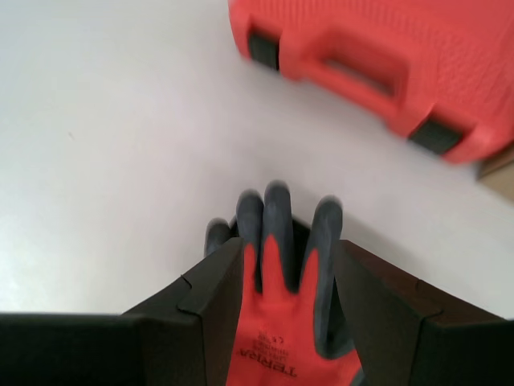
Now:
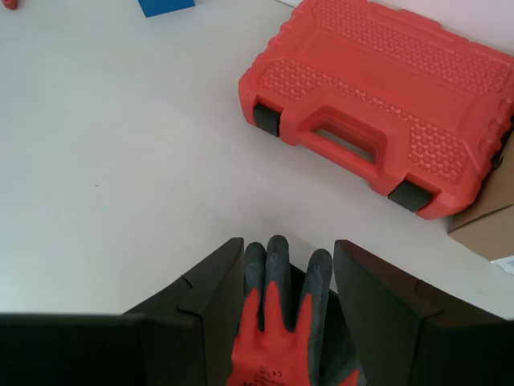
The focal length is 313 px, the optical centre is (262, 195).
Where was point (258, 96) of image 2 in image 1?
[252, 16]
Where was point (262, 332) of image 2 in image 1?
[260, 294]
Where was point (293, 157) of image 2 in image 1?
[296, 94]
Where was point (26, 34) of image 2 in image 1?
out of view
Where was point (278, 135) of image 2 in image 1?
[277, 67]
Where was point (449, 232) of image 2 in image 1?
[480, 177]
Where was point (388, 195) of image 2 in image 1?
[408, 135]
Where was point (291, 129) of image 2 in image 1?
[292, 59]
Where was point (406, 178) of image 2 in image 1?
[433, 112]
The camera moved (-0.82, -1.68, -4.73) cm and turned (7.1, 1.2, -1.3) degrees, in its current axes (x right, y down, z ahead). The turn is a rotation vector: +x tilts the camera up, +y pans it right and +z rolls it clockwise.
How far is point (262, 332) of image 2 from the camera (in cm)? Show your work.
Match in image 1: (260, 294)
Lens distortion: small
With the camera's turn undone = (260, 294) rotated by (-7.1, -1.2, 1.3) degrees = (250, 339)
Parallax in x = 250 - 262 = -12 px
Pixels from centre = 250 - 262 = -12 px
Depth = (focal length · move right - pixels from centre · move ahead) / parallax = (313 · (-0.82) - (-12) · (-4.73)) / (-12) = (-256.66 - 56.76) / (-12) = -313.42 / (-12) = 26.1 cm
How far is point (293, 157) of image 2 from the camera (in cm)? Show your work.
Match in image 1: (296, 94)
Lens distortion: small
With the camera's turn undone = (296, 94) rotated by (-7.1, -1.2, 1.3) degrees = (290, 136)
Parallax in y = 136 - 157 = -21 px
Pixels from centre = 136 - 195 = -59 px
Depth = (focal length · move down - pixels from centre · move ahead) / parallax = (313 · (-1.68) - (-59) · (-4.73)) / (-21) = (-525.84 - 279.07) / (-21) = -804.91 / (-21) = 38.3 cm
